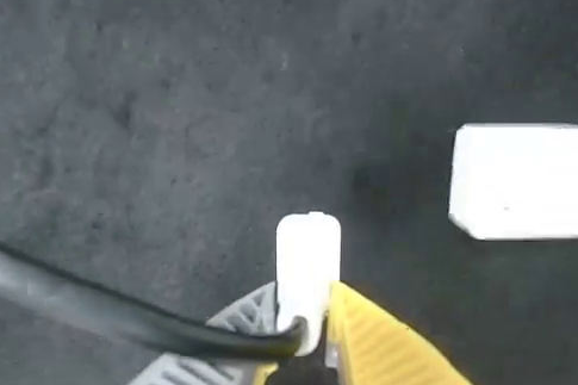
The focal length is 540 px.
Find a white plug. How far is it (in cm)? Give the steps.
Pixel: (527, 180)
Edge pixels: (551, 124), (551, 237)
Size in pixels = 237 - 124 = 113 px
Actual size: about 3.2 cm
Depth = focal length * actual size / size in pixels = 540 * 3.2 / 113 = 15.3 cm
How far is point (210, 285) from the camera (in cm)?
17.3
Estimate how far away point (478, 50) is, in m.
0.156
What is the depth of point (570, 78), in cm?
16.0
